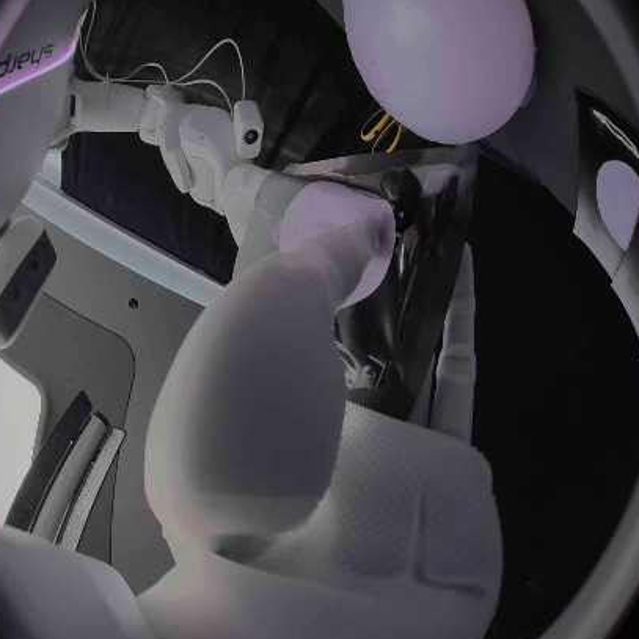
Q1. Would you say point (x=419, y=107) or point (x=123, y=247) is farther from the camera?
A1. The more distant is point (x=123, y=247).

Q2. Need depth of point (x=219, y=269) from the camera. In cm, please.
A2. About 143 cm from the camera.

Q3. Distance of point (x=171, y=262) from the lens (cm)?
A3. Depth: 127 cm.

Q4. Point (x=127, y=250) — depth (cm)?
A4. The camera is 105 cm from point (x=127, y=250).

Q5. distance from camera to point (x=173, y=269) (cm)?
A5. Somewhere near 127 cm.

